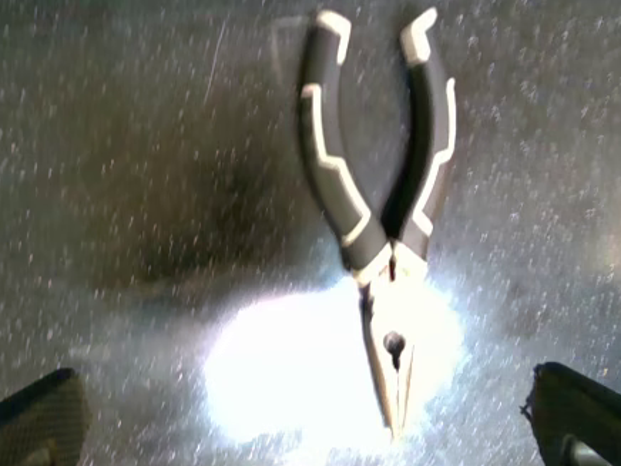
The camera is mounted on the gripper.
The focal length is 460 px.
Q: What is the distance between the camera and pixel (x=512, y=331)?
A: ~20.1cm
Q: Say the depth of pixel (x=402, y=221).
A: ~17.9cm
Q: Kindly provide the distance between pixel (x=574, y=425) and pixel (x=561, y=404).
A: ~0.5cm
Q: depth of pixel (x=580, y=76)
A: ~19.5cm
